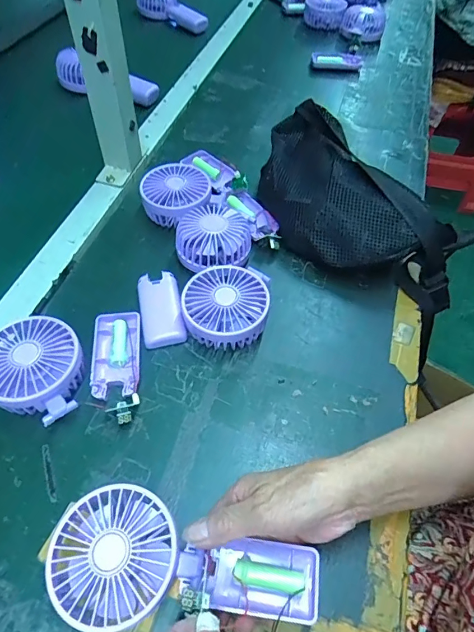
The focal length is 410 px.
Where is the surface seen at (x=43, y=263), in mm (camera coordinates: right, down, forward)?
(-226, -62, 486)

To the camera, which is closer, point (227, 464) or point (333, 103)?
point (227, 464)

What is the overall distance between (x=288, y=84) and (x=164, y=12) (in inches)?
15.76

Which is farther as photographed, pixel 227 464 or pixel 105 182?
pixel 105 182

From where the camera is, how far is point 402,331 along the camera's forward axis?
1.450 feet

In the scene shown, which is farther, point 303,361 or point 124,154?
point 124,154

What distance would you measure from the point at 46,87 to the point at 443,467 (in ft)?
2.777

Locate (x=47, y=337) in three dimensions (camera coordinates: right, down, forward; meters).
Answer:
(-0.175, 0.020, 0.382)

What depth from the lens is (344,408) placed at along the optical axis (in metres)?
0.390

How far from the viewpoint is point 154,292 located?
1.471ft

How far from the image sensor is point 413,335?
43.9 centimetres

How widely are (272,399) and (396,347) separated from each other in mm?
143

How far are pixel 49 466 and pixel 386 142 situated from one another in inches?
25.64

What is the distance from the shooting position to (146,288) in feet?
1.486

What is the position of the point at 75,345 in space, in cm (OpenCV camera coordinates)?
(-14.8, 2.8, 38.2)

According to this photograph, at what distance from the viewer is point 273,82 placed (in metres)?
0.778

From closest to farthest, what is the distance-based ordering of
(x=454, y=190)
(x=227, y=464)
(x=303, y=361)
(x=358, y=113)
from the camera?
1. (x=227, y=464)
2. (x=303, y=361)
3. (x=358, y=113)
4. (x=454, y=190)

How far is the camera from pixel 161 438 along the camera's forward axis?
37.3 cm

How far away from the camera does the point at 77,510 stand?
0.295 metres

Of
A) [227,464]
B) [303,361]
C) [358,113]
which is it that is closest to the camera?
[227,464]

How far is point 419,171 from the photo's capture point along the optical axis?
2.022 ft

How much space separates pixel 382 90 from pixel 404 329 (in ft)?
1.807

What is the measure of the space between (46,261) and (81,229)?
61mm
